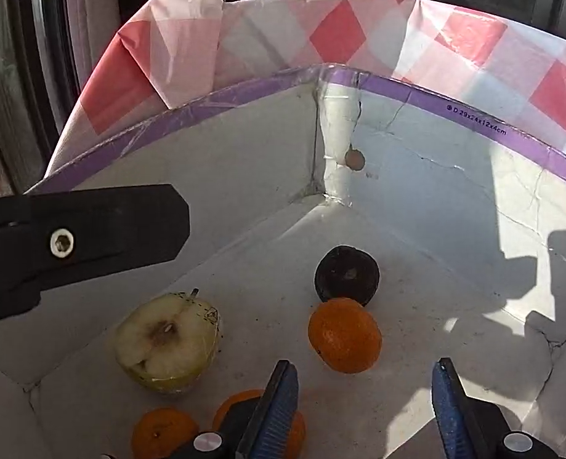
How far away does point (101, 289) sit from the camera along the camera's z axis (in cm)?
23.3

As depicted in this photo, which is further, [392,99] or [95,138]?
[392,99]

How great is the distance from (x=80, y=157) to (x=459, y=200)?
0.234 m

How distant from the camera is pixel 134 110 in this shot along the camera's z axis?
21.2 centimetres

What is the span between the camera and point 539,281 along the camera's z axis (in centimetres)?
19.6

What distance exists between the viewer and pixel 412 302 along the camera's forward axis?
9.46 inches

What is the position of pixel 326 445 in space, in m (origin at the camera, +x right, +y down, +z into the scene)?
(0.018, 0.113, 0.176)

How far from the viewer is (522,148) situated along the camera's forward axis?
18.2cm

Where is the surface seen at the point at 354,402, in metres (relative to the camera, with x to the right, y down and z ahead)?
(0.037, 0.096, 0.193)

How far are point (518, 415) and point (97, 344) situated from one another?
27.7cm

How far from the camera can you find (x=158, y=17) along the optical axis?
0.637 ft

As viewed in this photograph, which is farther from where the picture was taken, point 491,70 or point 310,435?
point 491,70

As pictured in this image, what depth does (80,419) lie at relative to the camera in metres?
0.193

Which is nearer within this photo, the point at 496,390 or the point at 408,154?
the point at 496,390

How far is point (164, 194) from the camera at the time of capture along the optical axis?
91 mm

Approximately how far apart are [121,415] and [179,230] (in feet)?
0.542

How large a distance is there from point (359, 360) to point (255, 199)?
0.154m

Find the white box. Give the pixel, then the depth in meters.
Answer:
(564,195), 0.167 meters
